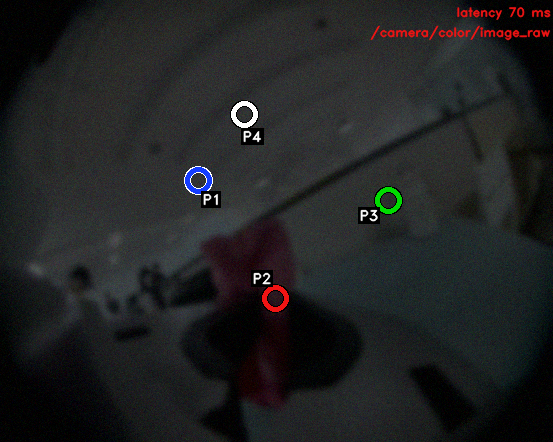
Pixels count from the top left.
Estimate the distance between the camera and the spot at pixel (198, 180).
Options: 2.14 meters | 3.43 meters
3.43 meters
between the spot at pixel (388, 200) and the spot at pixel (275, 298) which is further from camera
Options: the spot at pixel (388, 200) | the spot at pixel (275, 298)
the spot at pixel (388, 200)
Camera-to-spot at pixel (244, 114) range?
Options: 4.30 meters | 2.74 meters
2.74 meters
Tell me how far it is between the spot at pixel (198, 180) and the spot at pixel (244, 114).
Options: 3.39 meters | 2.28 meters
2.28 meters
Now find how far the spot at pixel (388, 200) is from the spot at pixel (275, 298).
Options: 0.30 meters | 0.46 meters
0.46 meters
